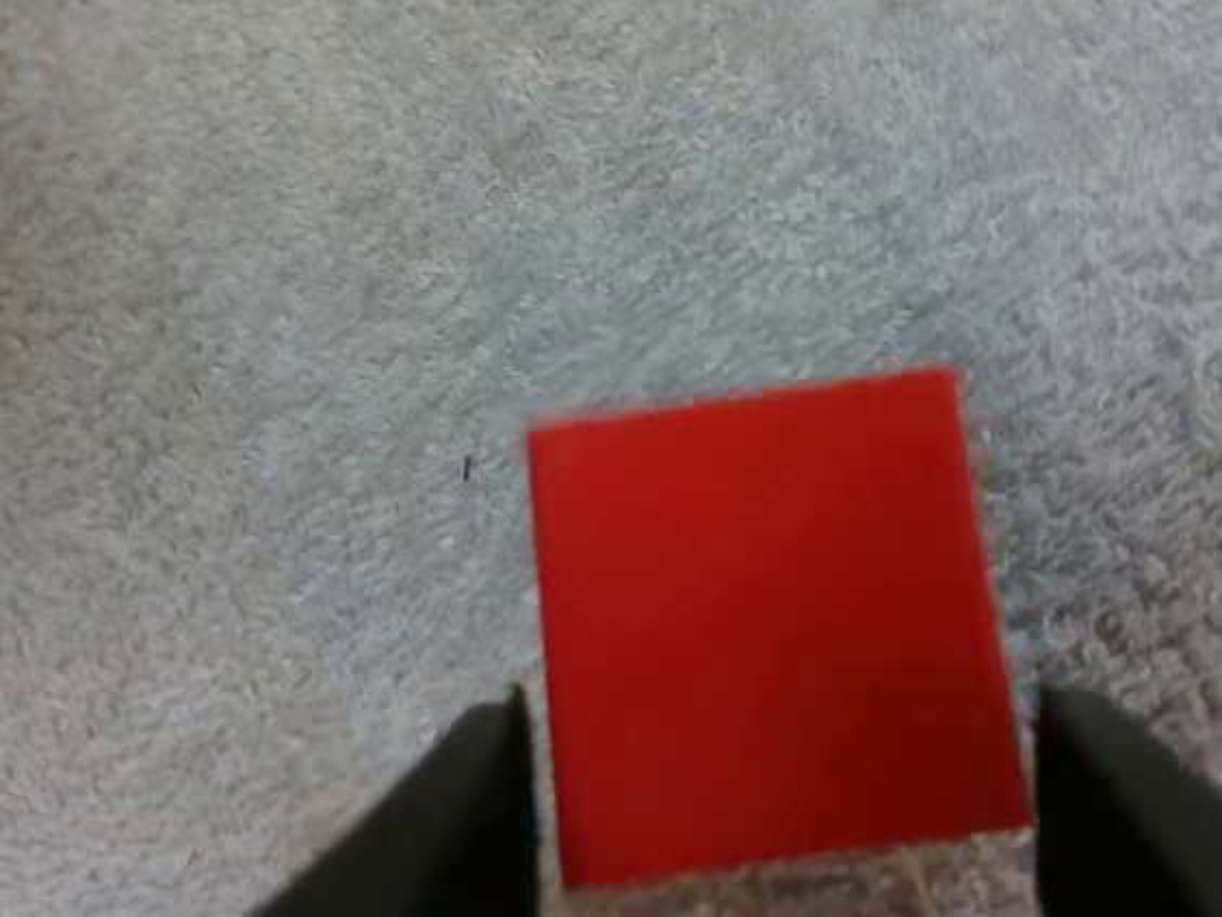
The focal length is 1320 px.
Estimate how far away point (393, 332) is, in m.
0.207
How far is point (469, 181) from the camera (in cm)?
21.4
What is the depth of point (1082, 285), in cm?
20.0
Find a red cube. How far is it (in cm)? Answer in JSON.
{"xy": [772, 651], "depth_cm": 10.7}
